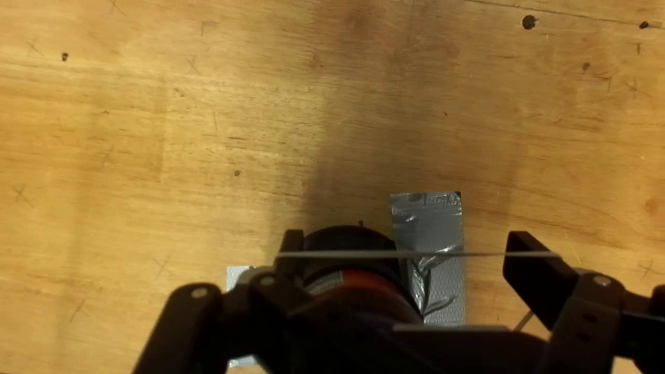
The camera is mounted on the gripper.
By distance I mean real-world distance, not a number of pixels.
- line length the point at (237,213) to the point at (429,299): 14 cm
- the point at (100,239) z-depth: 26 cm
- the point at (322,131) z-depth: 26 cm
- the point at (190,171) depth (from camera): 26 cm
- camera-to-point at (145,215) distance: 26 cm
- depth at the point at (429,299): 26 cm
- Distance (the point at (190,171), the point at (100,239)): 8 cm
